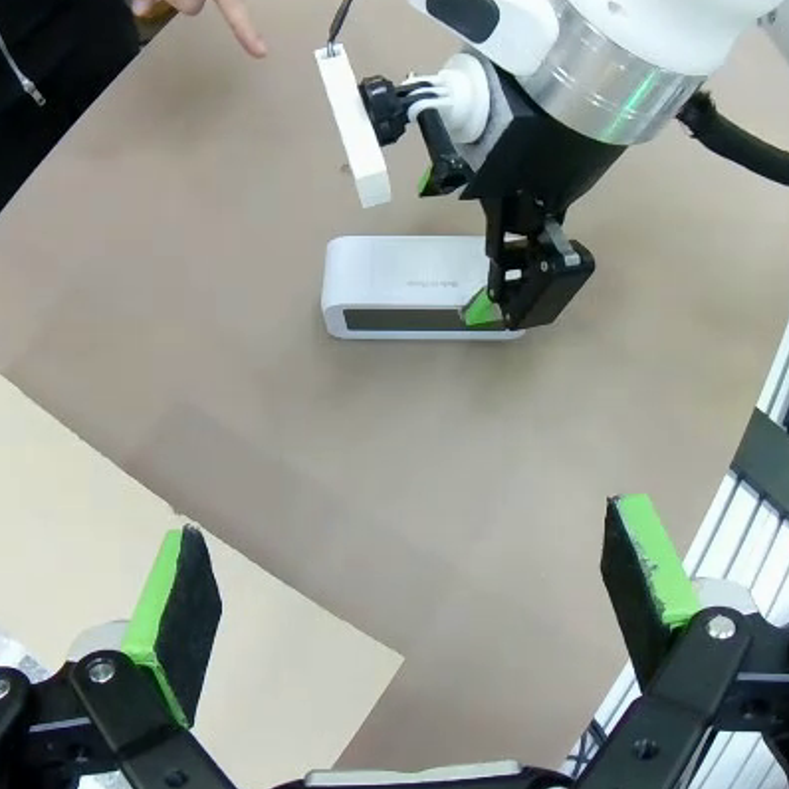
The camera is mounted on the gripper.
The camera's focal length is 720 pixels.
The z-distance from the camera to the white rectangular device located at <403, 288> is 44.1 cm.
